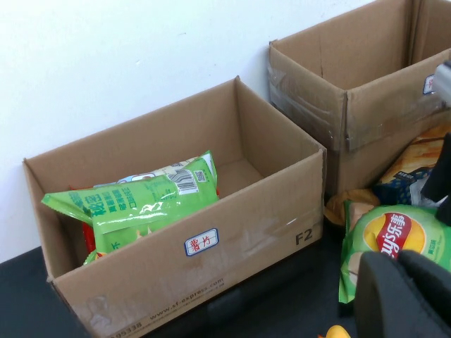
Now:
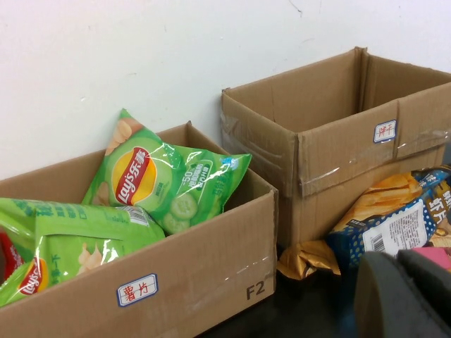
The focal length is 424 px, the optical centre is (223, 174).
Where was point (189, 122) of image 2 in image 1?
[237, 77]
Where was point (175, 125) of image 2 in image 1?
[223, 81]
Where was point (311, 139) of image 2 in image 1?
[360, 95]
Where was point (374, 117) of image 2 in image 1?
[425, 70]
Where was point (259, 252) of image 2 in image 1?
[308, 205]
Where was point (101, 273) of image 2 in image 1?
[171, 230]
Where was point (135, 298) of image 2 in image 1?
[200, 248]
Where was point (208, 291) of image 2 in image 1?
[262, 239]
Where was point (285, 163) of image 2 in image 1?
[333, 119]
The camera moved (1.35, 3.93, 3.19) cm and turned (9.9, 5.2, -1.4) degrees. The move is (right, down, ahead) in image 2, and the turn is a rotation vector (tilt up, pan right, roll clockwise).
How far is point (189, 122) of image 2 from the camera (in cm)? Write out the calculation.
Match in image 1: (237, 77)
Lens distortion: small
Corrected for the turn = (237, 77) rotated by (-9.9, -5.2, 1.4) degrees = (200, 152)
Parallax in y = 152 - 122 = 30 px
Pixels from centre = 152 - 174 = -22 px
Depth = (focal length · move down - pixels from centre · move ahead) / parallax = (424 · 3.93 - (-22) · 3.19) / 30 = (1666.32 - (-70.18)) / 30 = 1736.5 / 30 = 57.9 cm
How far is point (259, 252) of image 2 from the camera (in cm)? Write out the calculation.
Match in image 1: (308, 205)
Lens distortion: small
Corrected for the turn = (308, 205) rotated by (-9.9, -5.2, 1.4) degrees = (269, 281)
Parallax in y = 281 - 252 = 29 px
Pixels from centre = 281 - 174 = 107 px
Depth = (focal length · move down - pixels from centre · move ahead) / parallax = (424 · 3.93 - 107 · 3.19) / 29 = (1666.32 - 341.33) / 29 = 1324.99 / 29 = 45.7 cm
